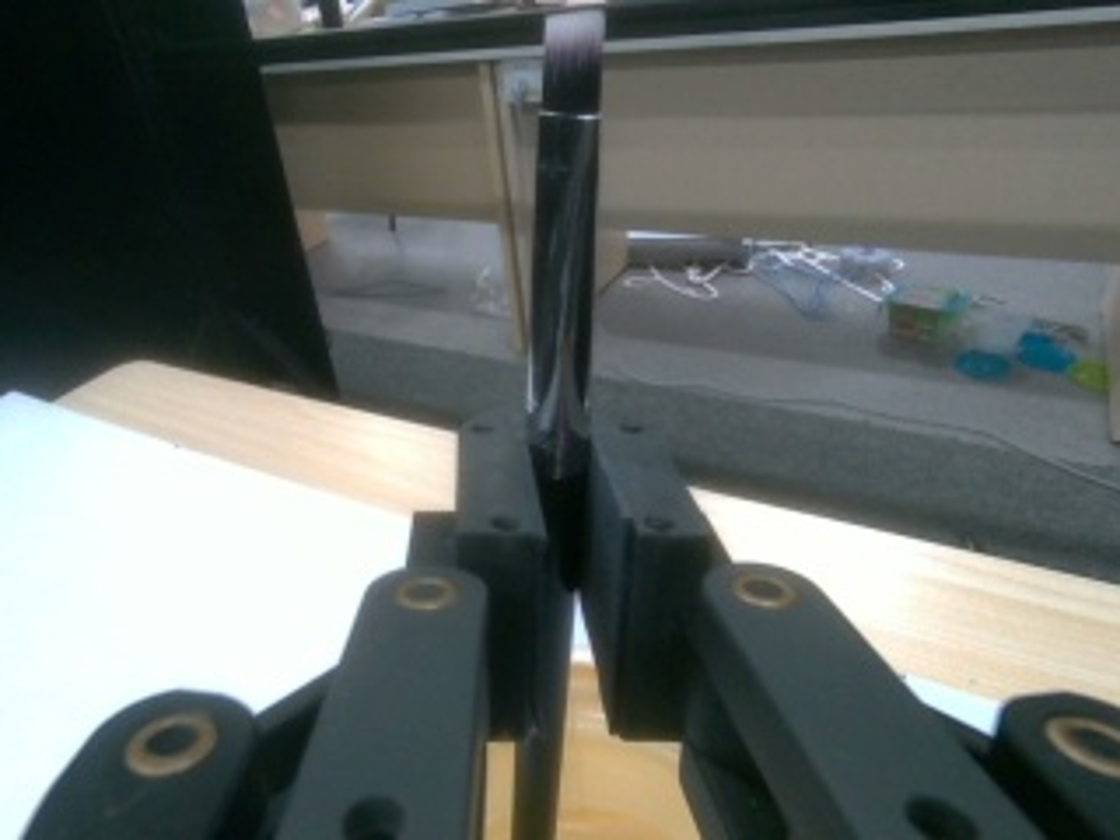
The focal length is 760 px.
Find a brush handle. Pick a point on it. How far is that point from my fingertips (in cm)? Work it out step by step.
Where the fingertips would meet: pixel (538, 464), depth ≈ 11.2 cm
Brush handle: pixel (558, 365), depth ≈ 9.4 cm
Ahead = object depth − fingertip depth = 9.4 − 11.2 = -1.8 cm
Right of the fingertips ≈ 0.1 cm
Down from the fingertips ≈ -1.3 cm
Straight-line distance = √(ahead² + right² + down²) = √((-1.8)² + 0.1² + (-1.3)²) = 2.2 cm
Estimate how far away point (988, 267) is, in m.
1.938
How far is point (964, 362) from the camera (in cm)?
160.5
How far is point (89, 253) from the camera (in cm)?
136.4
